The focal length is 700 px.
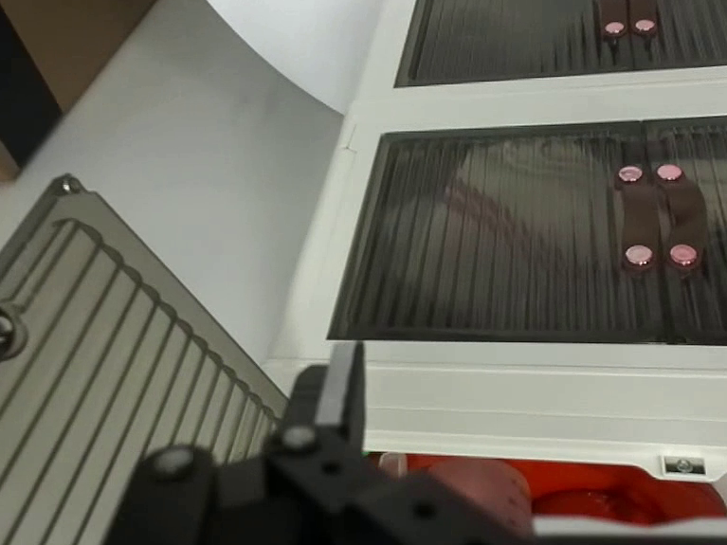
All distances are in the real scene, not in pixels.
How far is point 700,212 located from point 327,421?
386mm

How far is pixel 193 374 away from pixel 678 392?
24.1 cm

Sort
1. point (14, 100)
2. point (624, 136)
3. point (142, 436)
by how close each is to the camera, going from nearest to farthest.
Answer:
1. point (142, 436)
2. point (624, 136)
3. point (14, 100)

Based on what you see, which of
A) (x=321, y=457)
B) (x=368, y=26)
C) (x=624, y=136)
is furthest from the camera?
(x=368, y=26)

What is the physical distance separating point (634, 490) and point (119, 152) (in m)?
1.16

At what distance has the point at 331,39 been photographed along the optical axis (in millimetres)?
853

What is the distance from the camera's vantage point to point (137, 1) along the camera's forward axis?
170.2 cm

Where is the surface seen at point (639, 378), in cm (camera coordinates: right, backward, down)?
(14.7, -35.8, 5.7)

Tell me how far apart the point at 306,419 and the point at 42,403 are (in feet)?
0.51

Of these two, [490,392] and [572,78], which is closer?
[490,392]

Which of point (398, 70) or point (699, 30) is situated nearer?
point (699, 30)

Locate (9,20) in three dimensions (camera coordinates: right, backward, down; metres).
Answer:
(-0.575, -1.210, -0.412)

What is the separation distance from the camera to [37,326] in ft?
0.81

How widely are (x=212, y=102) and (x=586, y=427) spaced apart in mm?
1220

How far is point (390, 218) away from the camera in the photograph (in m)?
0.50

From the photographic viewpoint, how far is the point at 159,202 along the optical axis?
121.0cm

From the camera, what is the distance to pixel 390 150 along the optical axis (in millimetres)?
561

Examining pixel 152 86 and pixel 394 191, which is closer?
pixel 394 191

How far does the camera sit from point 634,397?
351 millimetres

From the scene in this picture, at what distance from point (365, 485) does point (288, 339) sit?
1.110 ft

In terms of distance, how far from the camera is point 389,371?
401 mm

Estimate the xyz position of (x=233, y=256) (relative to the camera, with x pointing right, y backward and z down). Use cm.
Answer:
(-19.5, -107.7, -2.4)

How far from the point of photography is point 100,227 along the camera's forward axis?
0.28 metres
